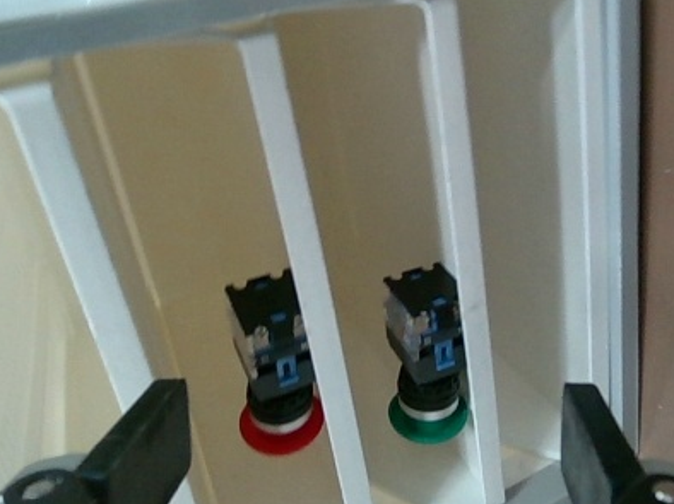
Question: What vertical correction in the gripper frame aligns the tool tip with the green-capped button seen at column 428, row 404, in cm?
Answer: Down by 5.5 cm

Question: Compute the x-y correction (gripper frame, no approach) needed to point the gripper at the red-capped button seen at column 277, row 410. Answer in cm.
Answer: Left by 4.9 cm, down by 5.1 cm

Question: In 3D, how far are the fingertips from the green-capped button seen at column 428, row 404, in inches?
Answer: 5.7 in

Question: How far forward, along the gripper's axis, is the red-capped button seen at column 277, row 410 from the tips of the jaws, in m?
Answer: 0.115 m

